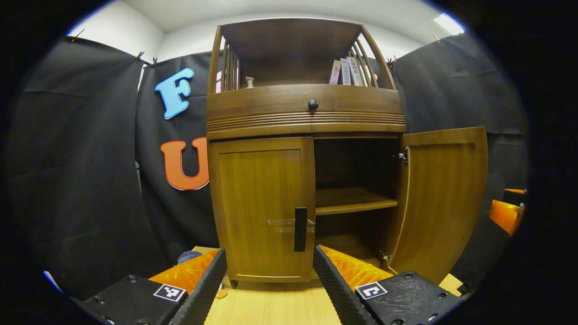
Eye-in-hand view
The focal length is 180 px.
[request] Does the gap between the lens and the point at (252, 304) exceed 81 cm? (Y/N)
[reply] N
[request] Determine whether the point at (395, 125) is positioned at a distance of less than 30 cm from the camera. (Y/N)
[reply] N
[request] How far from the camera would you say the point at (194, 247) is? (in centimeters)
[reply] 75.9
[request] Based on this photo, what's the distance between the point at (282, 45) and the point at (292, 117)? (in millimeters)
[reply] 500
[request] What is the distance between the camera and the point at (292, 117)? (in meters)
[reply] 0.390
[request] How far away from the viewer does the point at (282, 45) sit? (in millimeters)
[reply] 601
